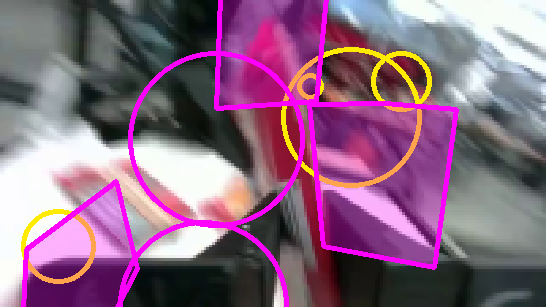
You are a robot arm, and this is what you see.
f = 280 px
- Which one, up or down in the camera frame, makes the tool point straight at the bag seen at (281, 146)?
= up
